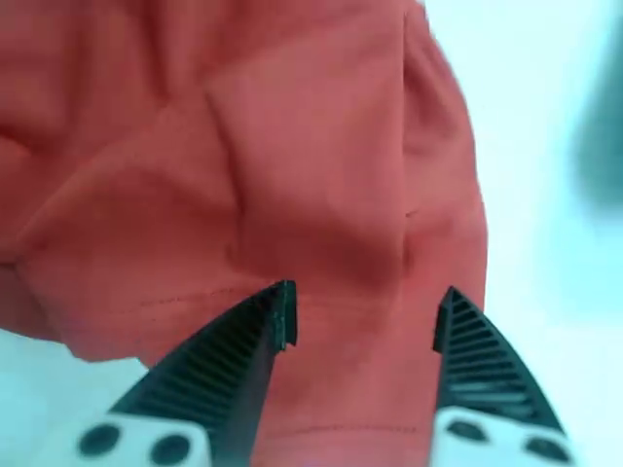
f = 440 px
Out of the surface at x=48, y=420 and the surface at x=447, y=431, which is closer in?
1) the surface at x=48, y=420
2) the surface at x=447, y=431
2)
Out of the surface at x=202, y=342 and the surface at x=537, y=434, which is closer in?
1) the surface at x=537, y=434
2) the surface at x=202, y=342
1)
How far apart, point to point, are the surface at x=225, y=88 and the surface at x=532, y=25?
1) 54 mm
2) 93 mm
2)
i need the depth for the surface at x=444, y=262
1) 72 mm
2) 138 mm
2)
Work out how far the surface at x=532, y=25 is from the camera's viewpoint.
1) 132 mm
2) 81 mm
1)
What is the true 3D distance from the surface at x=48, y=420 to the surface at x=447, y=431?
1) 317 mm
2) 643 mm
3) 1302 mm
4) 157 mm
4)
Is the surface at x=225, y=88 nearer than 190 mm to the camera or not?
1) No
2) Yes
2)
